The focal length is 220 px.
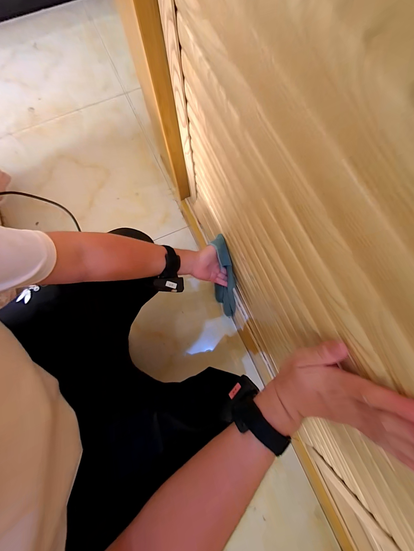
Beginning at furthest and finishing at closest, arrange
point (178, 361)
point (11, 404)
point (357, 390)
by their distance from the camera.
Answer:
point (178, 361)
point (11, 404)
point (357, 390)

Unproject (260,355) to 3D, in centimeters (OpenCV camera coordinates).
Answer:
(16.2, 24.2, 65.9)

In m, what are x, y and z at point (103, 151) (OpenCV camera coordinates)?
(-0.458, -0.553, 0.967)

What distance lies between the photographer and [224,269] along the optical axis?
0.630m

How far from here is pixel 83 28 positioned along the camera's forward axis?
46.25 inches

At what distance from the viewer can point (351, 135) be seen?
137 millimetres

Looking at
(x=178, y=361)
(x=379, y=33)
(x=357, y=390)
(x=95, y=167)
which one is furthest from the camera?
(x=95, y=167)

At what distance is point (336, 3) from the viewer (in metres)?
0.113

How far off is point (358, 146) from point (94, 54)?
152.9cm

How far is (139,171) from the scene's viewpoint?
0.932 metres

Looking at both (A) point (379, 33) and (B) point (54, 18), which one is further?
(B) point (54, 18)

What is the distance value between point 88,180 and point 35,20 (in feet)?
3.453

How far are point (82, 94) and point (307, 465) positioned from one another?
1.795 m

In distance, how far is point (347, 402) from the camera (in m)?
0.225

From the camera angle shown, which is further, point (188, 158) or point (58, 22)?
point (58, 22)

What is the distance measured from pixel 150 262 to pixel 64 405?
27.4cm

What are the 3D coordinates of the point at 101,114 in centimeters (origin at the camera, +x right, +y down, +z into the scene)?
(-48.5, -73.9, 99.6)

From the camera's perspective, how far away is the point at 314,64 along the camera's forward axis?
13.8cm

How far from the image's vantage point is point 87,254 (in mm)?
377

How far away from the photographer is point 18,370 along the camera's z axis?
29.1 centimetres

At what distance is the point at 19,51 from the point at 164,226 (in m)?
1.225

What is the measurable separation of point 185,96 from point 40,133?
95.0 cm
